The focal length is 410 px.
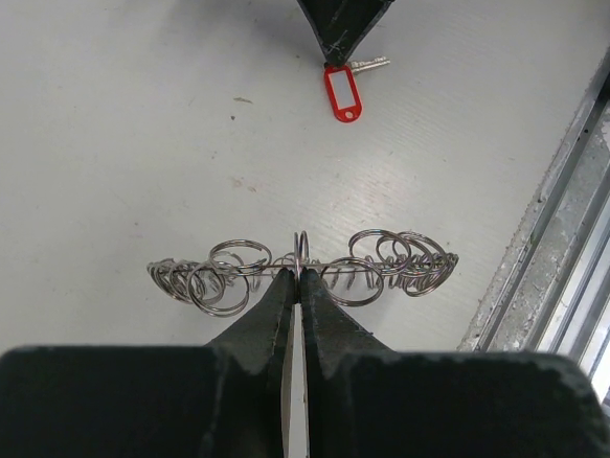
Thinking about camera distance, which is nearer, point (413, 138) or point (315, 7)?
point (315, 7)

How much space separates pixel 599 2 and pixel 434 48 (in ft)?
0.461

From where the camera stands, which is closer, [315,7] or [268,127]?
[315,7]

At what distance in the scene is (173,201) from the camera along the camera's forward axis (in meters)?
0.312

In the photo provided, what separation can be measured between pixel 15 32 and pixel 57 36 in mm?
36

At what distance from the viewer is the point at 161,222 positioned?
31.0 cm

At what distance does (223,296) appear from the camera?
0.995 feet

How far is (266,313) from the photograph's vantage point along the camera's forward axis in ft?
0.323

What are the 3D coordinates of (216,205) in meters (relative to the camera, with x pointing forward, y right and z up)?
(0.311, -0.068, 0.018)

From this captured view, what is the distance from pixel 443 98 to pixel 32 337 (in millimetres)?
360

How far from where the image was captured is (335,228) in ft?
1.008

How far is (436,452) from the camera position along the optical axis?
0.098ft

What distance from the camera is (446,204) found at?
309 millimetres

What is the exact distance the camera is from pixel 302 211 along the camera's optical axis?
0.309m

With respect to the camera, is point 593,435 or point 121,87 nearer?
point 593,435

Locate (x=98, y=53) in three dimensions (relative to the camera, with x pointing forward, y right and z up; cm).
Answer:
(33.2, -17.0, 14.4)

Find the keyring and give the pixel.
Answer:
(232, 272)

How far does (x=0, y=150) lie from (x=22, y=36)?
0.100 metres
